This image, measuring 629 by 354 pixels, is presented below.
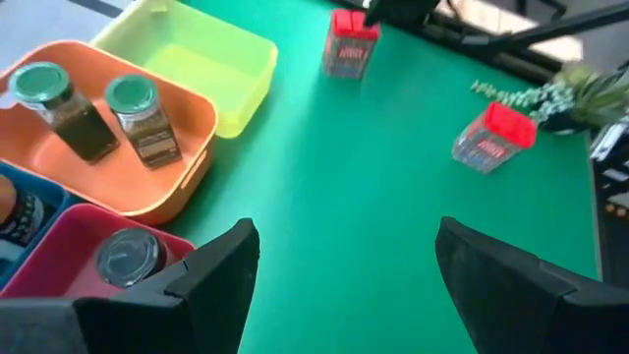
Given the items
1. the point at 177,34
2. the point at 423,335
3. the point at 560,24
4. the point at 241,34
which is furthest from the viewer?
the point at 560,24

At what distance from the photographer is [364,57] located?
457 mm

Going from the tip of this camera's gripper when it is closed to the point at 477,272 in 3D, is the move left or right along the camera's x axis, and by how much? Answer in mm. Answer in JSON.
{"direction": "right", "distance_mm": 31}

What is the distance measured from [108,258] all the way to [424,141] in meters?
0.404

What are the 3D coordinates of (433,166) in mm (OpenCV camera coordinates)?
(164, -19, 448)

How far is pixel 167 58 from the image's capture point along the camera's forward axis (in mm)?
439

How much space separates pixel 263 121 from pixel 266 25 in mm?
187

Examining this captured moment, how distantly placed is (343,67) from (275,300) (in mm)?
335

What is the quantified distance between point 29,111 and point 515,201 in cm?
60.7

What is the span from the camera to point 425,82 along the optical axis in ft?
1.698

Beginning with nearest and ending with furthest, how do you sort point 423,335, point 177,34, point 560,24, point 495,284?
1. point 495,284
2. point 423,335
3. point 177,34
4. point 560,24

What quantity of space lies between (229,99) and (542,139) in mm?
490

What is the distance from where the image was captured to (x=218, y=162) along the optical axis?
1.292 ft

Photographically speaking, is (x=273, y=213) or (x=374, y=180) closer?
(x=273, y=213)

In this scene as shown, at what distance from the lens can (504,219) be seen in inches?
17.00

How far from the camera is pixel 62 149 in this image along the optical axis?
36.0 cm

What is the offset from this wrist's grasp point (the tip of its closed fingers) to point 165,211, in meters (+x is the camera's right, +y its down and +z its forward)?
(-0.158, 0.012, 0.200)

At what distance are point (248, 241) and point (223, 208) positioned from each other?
29.4 cm

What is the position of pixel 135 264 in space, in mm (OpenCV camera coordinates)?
(-134, 61, 232)

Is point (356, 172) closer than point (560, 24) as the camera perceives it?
Yes

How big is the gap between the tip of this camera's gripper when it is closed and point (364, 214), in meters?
0.294

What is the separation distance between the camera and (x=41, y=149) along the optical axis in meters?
0.353

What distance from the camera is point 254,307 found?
332mm

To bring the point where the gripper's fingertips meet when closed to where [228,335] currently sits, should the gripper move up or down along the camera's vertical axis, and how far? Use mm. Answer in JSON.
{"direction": "down", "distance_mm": 20}

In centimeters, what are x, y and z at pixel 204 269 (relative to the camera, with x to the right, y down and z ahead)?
(-2.4, 1.9, 6.9)

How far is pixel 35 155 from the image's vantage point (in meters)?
0.348
